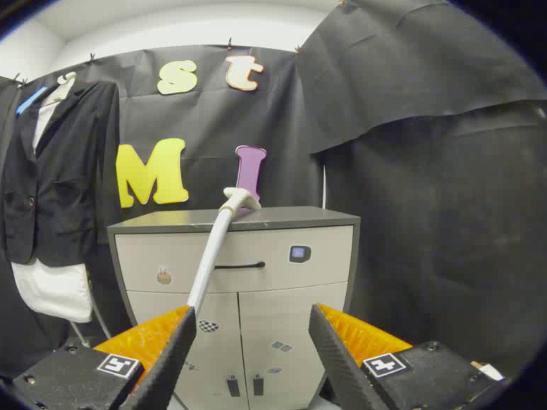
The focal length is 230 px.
Report the depth value at point (223, 341). Measure in cm. Return JSON.
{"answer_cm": 43.6}
Report the depth value at the grey cabinet seen at (291, 244). Measure in cm. Return JSON.
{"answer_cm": 44.8}
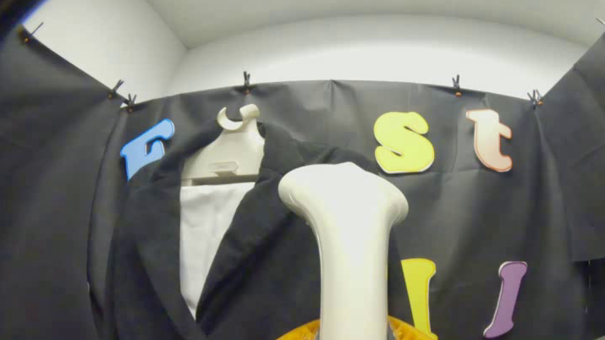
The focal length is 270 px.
Report the depth value at the white panel seen at (206, 232). Measure in cm. Return JSON.
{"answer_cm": 31.3}
Report the depth value at point (565, 284). Measure in cm. Return JSON.
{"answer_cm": 50.3}
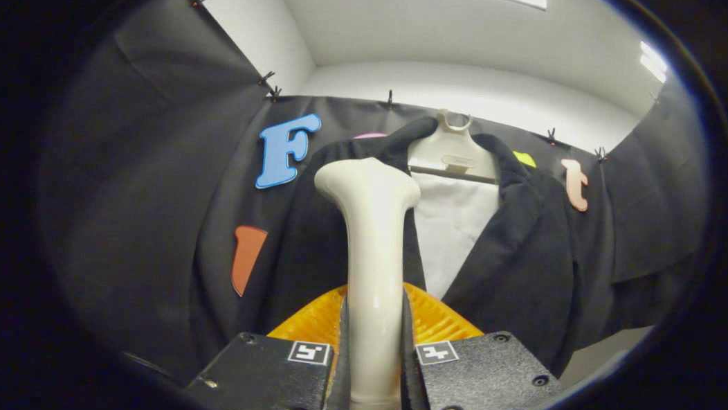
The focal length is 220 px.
Report the depth value at the white panel seen at (452, 226). Measure in cm. Return JSON.
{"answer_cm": 21.5}
Report the depth value at the black jacket seen at (525, 254). Measure in cm. Return JSON.
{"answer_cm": 18.4}
